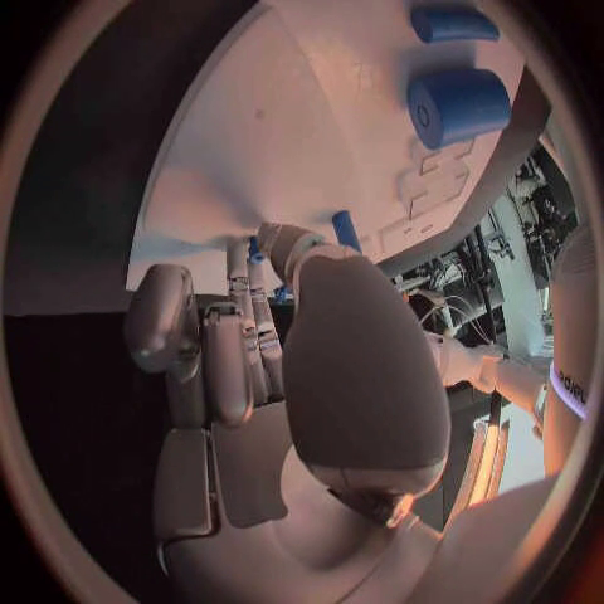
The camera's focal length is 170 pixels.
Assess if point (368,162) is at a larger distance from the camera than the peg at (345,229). No.
